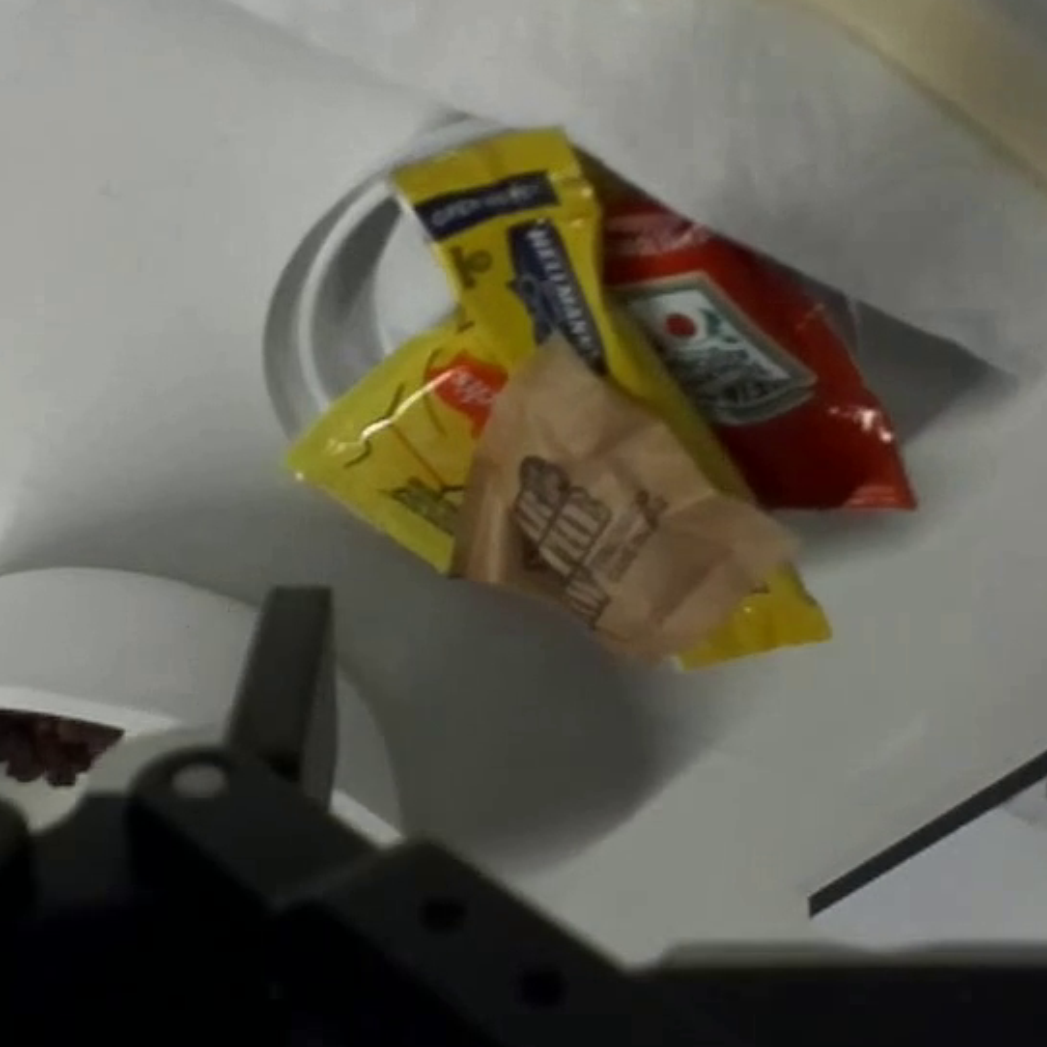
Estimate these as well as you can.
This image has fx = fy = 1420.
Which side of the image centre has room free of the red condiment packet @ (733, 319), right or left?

left

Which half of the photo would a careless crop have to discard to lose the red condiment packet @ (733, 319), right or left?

right

